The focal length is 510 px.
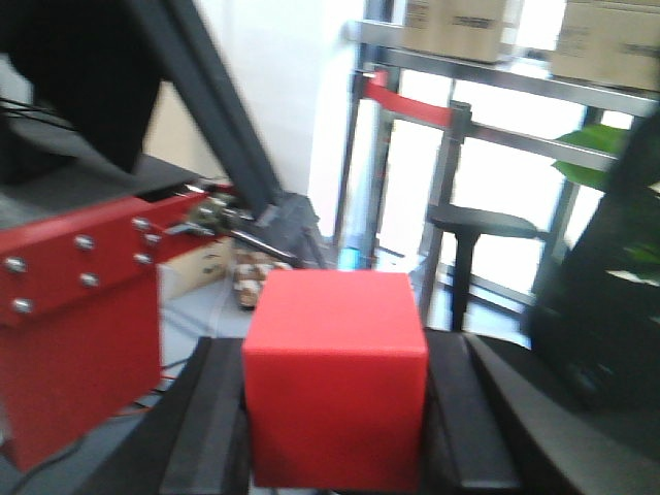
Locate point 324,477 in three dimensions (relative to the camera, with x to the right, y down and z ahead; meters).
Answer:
(-0.001, 0.045, 0.094)

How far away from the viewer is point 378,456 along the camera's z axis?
9.2 cm

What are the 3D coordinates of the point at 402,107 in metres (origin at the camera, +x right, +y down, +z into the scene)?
(0.191, -0.320, 1.348)

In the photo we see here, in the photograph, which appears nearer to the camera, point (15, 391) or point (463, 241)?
point (15, 391)

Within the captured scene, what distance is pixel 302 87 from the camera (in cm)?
179.4

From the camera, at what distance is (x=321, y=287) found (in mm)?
105

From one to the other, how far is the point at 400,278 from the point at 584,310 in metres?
0.958

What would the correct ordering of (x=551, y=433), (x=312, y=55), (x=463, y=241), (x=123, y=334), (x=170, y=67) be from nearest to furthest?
(x=551, y=433) → (x=170, y=67) → (x=123, y=334) → (x=463, y=241) → (x=312, y=55)

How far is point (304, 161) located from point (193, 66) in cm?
119.3

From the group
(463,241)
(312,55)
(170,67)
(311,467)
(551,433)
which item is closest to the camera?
(551,433)

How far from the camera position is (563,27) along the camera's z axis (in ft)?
3.821

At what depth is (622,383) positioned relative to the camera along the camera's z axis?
872 millimetres

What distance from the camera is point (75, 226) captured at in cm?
64.5

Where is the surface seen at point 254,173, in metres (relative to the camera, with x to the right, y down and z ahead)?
(-0.122, -0.090, 0.823)

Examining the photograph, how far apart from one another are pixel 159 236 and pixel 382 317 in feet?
2.297

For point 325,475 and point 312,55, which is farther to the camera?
point 312,55

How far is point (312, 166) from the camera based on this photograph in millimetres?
1851

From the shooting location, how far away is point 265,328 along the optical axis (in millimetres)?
91

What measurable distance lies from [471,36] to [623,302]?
76.8cm

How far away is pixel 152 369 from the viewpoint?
2.819ft

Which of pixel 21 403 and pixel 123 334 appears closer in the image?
pixel 21 403

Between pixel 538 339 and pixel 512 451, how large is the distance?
1045mm

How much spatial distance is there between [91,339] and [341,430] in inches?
28.64
